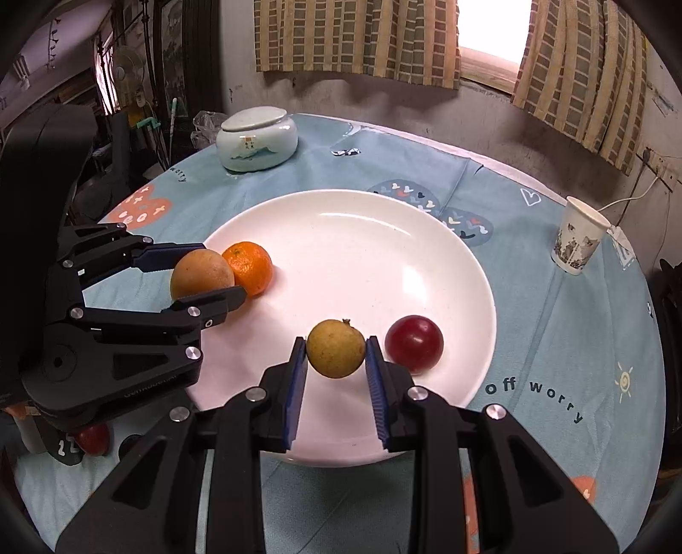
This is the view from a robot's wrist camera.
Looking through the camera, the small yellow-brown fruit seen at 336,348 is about 10.3 centimeters away.
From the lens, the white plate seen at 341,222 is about 26.7 centimeters away.
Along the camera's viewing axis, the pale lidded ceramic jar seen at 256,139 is 32.6 centimeters out.
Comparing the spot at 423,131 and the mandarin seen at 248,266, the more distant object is the spot at 423,131.
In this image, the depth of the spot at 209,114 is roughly 86.0 centimeters.
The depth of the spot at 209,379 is 15.3 centimeters.
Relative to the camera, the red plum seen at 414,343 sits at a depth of 15.2 centimeters.
